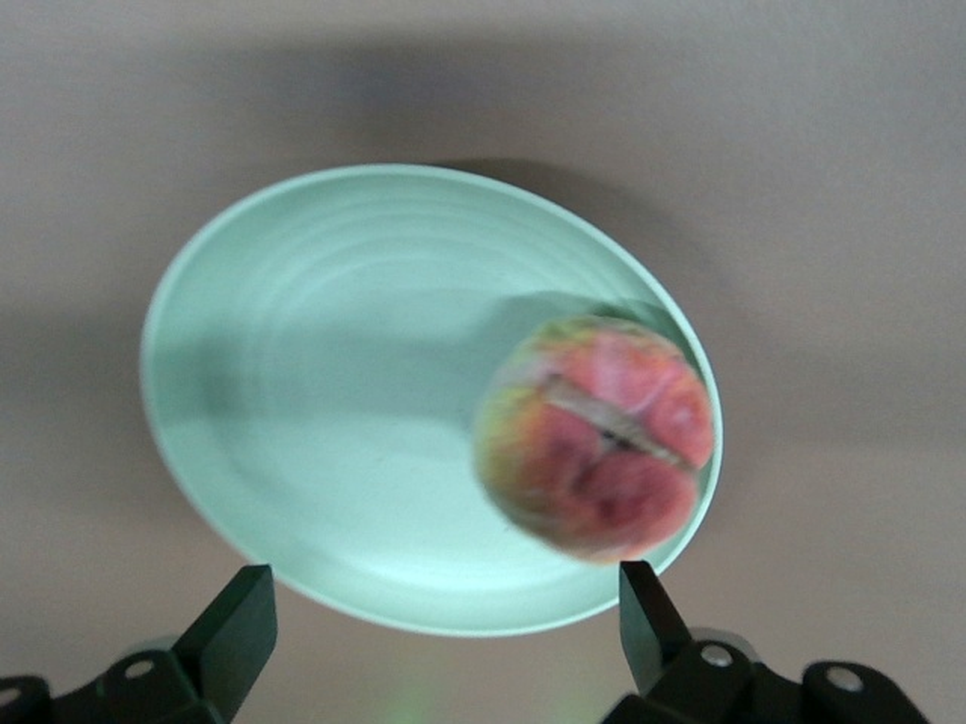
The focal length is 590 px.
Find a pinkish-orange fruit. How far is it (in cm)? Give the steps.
Location: (595, 429)
Endpoints: (549, 541), (646, 329)
Size in the image = √((646 − 549)² + (541 − 329)²) = 233 px
True size ≈ 8.4 cm
Distance from the camera = focal length × true size ÷ size in the image = 590 × 8.4 ÷ 233 = 21.3 cm
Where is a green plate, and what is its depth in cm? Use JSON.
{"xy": [329, 328], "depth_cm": 23.2}
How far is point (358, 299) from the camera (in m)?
0.224
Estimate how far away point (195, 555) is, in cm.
32.7
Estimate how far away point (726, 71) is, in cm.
17.4
